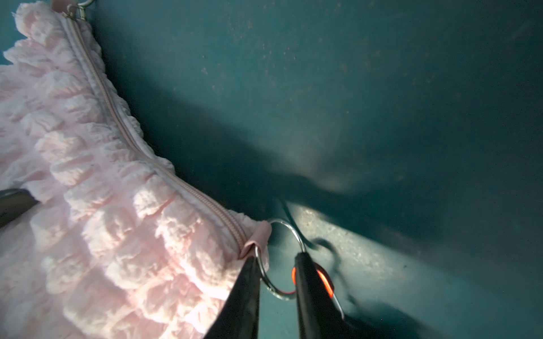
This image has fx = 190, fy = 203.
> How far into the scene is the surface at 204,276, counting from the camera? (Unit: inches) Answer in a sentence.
The surface at 204,276 appears at a camera distance of 3.6 in.
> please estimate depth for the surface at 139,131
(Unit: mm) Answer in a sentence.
Looking through the camera, the surface at 139,131 is about 143 mm away.
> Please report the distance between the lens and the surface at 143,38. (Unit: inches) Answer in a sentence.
In camera coordinates, the surface at 143,38 has a depth of 6.0 in.
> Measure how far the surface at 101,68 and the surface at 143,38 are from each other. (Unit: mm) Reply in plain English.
Straight-line distance, the surface at 101,68 to the surface at 143,38: 46 mm.
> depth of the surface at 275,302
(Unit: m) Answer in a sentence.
The depth of the surface at 275,302 is 0.144 m.
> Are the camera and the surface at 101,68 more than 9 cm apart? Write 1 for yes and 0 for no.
1
